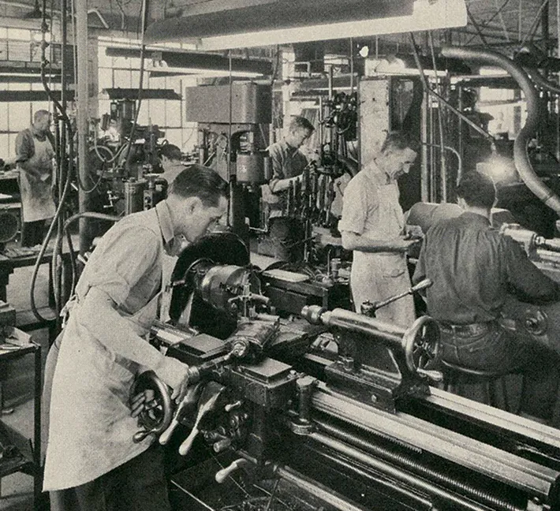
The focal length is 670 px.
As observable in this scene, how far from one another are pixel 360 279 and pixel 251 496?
1680 mm

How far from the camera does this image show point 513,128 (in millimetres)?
16000

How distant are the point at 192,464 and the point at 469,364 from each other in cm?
124

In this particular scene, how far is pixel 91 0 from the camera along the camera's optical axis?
9.14 meters

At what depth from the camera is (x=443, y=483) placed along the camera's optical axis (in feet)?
4.72

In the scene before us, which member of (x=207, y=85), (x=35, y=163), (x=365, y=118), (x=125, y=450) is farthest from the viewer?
(x=35, y=163)

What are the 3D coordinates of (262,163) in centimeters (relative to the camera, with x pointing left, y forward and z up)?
(9, 330, 45)

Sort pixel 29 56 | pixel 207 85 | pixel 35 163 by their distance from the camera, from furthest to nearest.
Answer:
pixel 29 56
pixel 35 163
pixel 207 85

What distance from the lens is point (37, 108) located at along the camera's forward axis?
40.7ft

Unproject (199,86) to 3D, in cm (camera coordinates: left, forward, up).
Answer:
(45, 373, 94)

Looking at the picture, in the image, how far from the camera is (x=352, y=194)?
348 centimetres

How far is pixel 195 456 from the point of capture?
8.04 ft

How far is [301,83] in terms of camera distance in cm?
722

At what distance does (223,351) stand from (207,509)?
53 centimetres

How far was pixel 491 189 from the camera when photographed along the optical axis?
110 inches

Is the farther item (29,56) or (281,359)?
(29,56)

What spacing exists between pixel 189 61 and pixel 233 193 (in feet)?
6.93

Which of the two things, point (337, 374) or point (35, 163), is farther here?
point (35, 163)

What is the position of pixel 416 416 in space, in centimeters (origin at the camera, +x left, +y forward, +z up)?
(-34, 168, -40)

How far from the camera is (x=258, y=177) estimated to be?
3305 millimetres

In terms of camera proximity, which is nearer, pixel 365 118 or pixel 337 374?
pixel 337 374

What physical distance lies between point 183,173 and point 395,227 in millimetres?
1801

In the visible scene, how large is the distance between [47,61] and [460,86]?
3.52m
